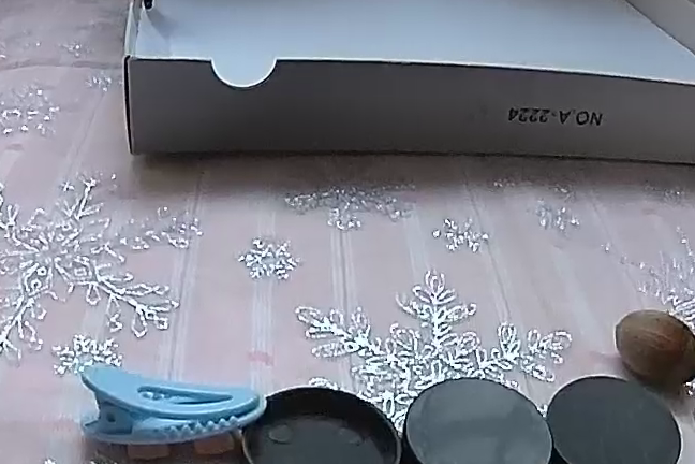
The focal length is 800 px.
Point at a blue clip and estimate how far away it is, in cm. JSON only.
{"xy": [139, 411], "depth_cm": 16.6}
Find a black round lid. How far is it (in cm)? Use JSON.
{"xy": [616, 431], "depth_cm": 16.8}
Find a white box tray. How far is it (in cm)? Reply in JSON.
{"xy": [276, 38], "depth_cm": 35.5}
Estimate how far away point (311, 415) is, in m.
0.18
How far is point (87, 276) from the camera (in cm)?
21.9
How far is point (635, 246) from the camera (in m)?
0.24
